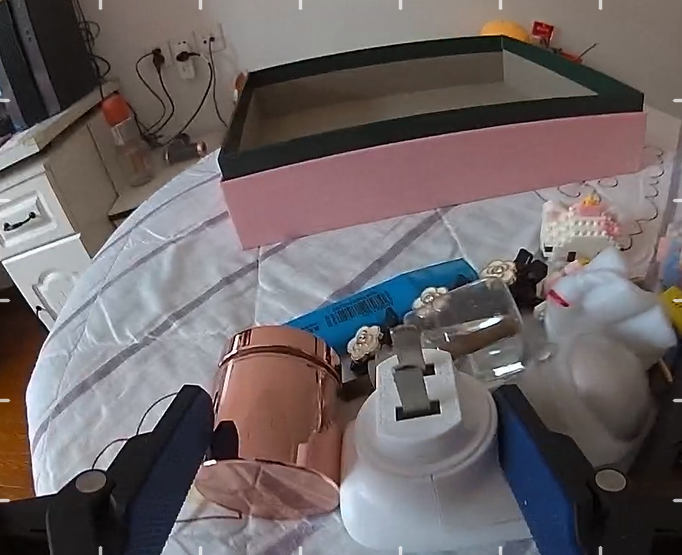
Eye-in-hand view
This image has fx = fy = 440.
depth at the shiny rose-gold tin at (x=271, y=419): 118 millimeters
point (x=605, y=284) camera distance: 126 millimeters
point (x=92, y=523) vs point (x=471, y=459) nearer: point (x=92, y=523)
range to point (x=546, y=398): 112 millimeters
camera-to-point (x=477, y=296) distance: 156 millimeters
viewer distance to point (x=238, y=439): 113 millimeters
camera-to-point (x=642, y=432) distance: 109 millimeters
